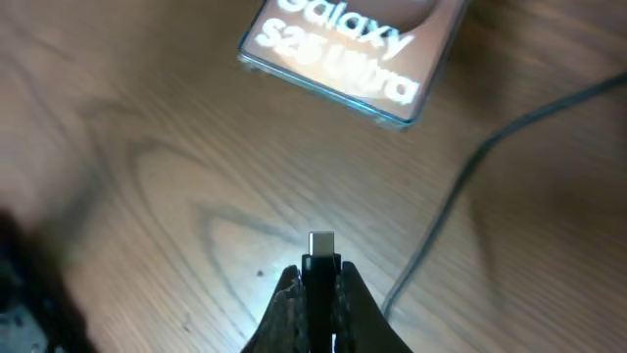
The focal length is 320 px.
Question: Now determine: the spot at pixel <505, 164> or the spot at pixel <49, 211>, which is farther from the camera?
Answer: The spot at pixel <49, 211>

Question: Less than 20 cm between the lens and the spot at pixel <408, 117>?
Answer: Yes

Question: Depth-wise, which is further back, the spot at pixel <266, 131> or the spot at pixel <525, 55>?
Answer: The spot at pixel <266, 131>

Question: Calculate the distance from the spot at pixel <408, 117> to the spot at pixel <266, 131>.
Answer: ~15.8 cm

